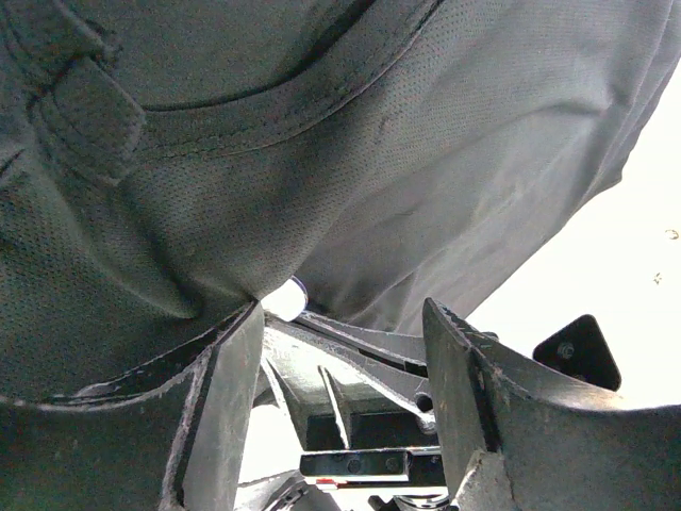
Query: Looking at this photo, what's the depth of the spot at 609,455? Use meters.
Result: roughly 0.05 m
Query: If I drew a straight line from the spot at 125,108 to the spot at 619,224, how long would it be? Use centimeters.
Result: roughly 62 cm
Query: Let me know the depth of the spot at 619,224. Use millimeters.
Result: roughly 548 mm
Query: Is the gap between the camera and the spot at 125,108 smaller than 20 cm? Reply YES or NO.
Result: YES
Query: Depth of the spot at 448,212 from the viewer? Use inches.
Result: roughly 9 in
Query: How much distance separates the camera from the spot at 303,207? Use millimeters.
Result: roughly 129 mm
